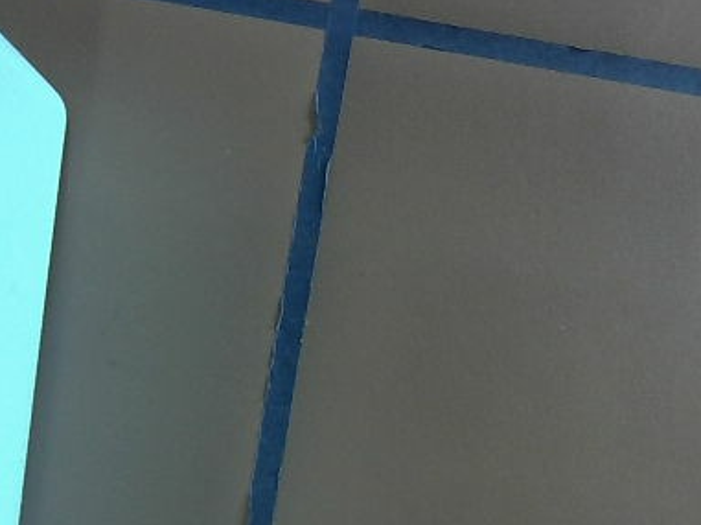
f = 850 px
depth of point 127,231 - 32 centimeters.
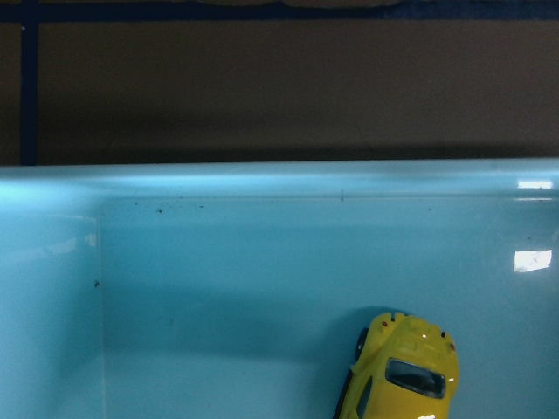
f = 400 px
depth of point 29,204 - 18 centimeters.
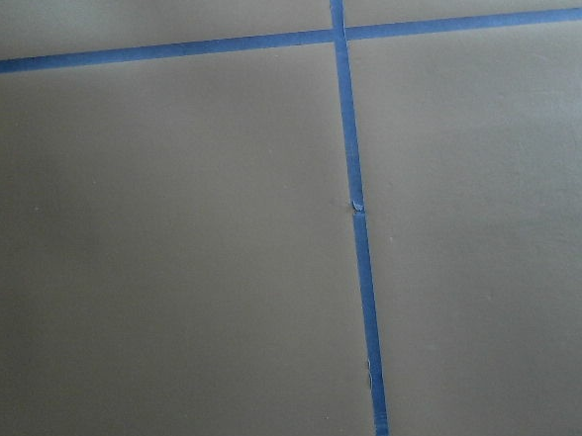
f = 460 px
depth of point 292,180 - 35 centimeters.
